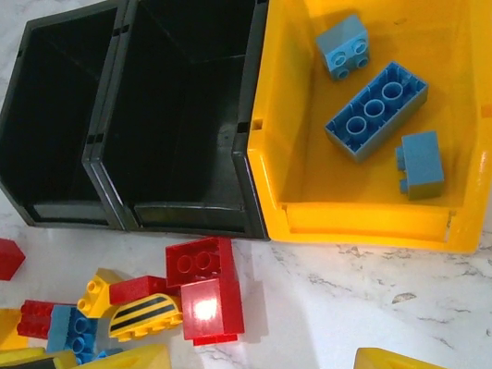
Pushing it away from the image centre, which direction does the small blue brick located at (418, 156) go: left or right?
Right.
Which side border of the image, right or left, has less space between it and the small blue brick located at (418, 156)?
Right.
